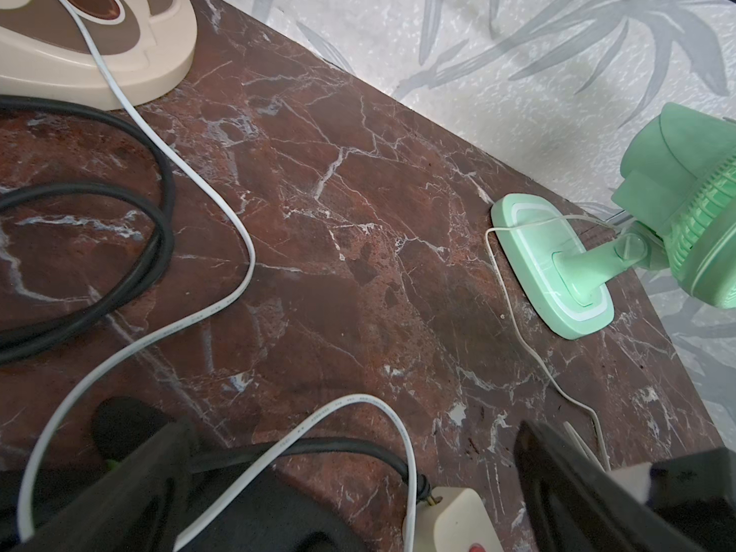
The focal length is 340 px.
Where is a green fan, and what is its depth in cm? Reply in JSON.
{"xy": [729, 195], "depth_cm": 26.2}
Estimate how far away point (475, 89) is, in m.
0.496
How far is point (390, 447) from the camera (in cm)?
22.6
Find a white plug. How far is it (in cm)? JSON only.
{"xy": [454, 528], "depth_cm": 19.2}
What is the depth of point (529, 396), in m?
0.323
